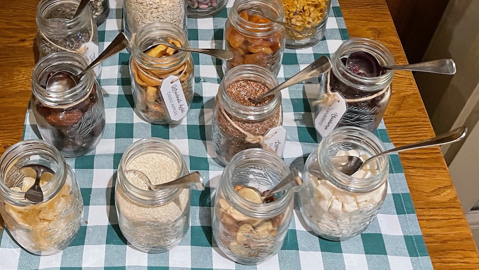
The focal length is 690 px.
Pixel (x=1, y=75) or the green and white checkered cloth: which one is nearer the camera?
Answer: The green and white checkered cloth
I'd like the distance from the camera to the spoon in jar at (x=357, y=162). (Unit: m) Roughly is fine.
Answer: ~0.79 metres
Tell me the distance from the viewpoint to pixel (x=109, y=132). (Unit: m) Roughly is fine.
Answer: ~0.88 metres
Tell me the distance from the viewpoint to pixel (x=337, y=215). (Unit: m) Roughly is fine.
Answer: ~0.75 metres
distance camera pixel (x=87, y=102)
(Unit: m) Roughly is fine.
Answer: ~0.83 metres
